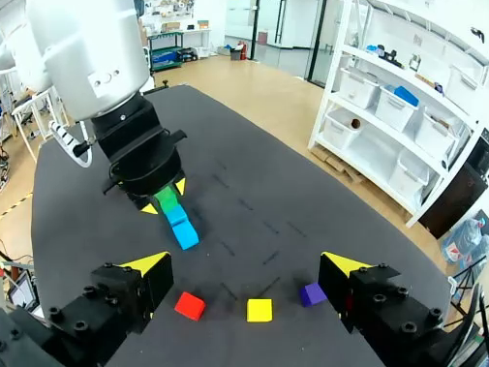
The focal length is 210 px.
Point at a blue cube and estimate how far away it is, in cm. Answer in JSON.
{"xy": [185, 233], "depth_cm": 29.8}
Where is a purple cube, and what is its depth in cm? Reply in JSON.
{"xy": [312, 294], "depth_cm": 24.7}
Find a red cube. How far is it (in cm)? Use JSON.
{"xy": [190, 306], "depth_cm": 22.3}
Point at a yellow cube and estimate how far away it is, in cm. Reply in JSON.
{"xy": [259, 307], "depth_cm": 23.3}
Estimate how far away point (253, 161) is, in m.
0.473
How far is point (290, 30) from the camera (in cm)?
275.0
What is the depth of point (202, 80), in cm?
259.7
